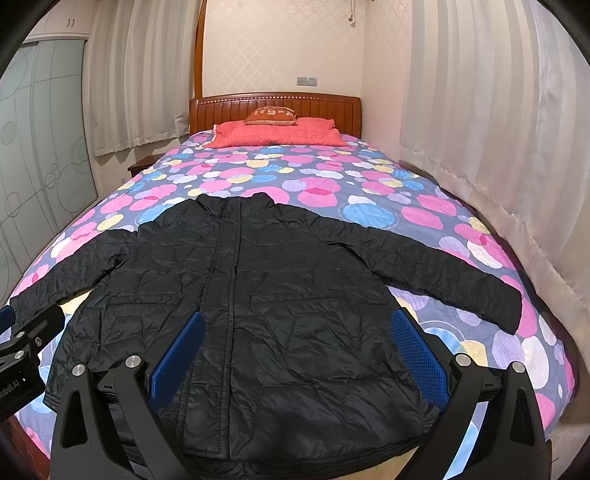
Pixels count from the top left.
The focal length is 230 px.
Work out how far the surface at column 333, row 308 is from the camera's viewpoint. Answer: approx. 30.4 centimeters
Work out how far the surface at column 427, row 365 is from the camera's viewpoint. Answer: approx. 6.6 centimeters
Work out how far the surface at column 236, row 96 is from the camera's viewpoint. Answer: approx. 158.7 centimeters
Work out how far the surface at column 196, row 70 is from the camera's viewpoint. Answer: approx. 141.7 centimeters
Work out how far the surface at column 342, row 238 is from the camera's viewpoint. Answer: approx. 45.0 centimeters
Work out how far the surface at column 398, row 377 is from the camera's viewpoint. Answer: approx. 20.7 centimeters
